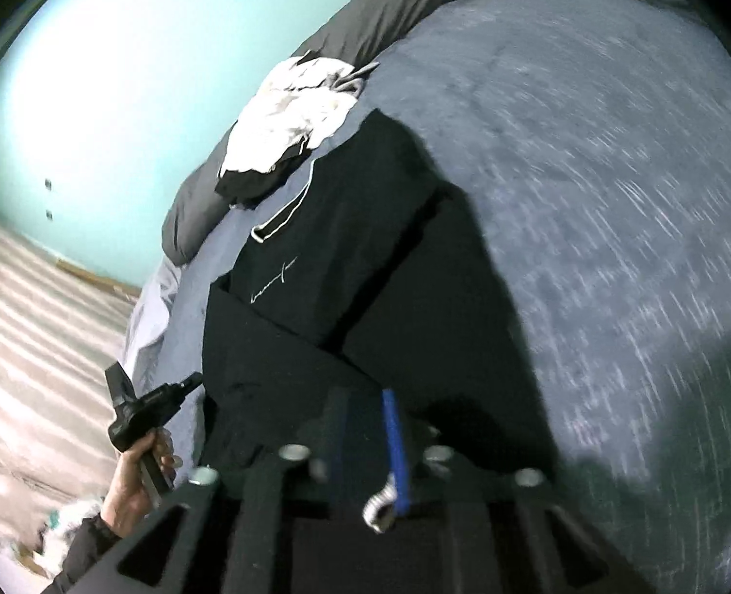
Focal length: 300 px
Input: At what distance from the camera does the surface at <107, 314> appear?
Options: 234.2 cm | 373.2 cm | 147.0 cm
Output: 147.0 cm
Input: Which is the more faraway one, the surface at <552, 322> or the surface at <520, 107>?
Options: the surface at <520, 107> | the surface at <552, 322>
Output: the surface at <520, 107>
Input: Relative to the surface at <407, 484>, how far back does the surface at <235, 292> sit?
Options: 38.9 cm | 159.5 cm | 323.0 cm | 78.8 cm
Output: 38.9 cm
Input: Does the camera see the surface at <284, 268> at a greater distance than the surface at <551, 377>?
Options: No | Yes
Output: Yes
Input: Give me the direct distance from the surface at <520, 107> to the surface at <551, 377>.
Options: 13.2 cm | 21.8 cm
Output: 21.8 cm
